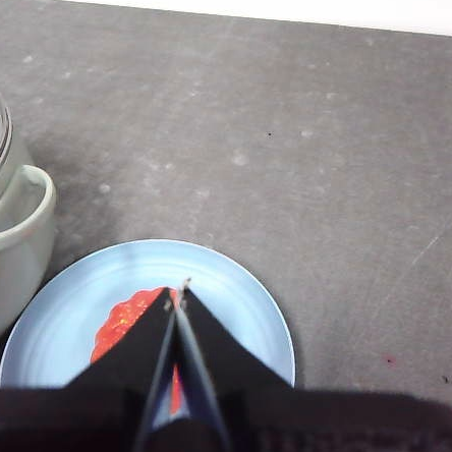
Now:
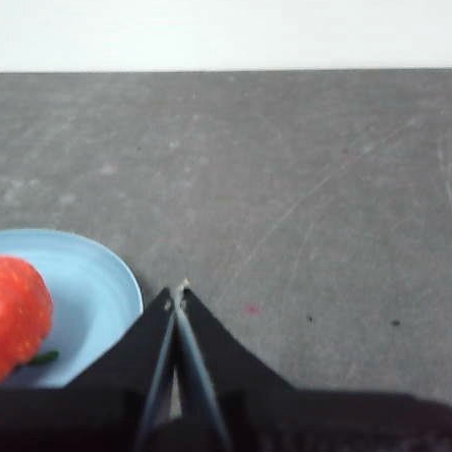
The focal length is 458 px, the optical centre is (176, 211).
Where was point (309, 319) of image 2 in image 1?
[446, 380]
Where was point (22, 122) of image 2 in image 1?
[150, 83]
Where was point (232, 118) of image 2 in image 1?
[370, 103]
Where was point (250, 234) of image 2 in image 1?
[389, 267]
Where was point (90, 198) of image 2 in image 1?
[224, 194]
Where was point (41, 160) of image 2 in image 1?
[173, 138]
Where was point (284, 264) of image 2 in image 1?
[423, 310]
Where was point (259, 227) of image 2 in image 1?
[398, 259]
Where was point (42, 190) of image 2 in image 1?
[178, 179]
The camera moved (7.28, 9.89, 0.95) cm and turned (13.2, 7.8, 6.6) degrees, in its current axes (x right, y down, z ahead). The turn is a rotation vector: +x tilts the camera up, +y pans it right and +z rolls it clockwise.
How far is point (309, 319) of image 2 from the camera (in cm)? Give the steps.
Same point in image 1: (446, 380)
Lens distortion: small
With the camera's turn undone = (446, 380) rotated by (-13.2, -7.8, -6.6) degrees = (415, 463)
Disparity in y = 463 - 319 = 144 px
Pixels from centre = 463 - 211 = 252 px
Depth = (focal length * move down - pixels from centre * move ahead) / disparity = (458 * 9.89 - 252 * 0.95) / 144 = (4529.62 - 239.4) / 144 = 4290.22 / 144 = 29.8 cm
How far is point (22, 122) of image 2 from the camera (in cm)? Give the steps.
Same point in image 1: (150, 83)
Lens distortion: small
With the camera's turn undone = (150, 83) rotated by (-13.2, -7.8, -6.6) degrees = (80, 198)
Disparity in y = 198 - 122 = 76 px
Pixels from centre = 198 - 211 = -13 px
Depth = (focal length * move down - pixels from centre * move ahead) / disparity = (458 * 9.89 - (-13) * 0.95) / 76 = (4529.62 - (-12.35)) / 76 = 4541.97 / 76 = 59.8 cm
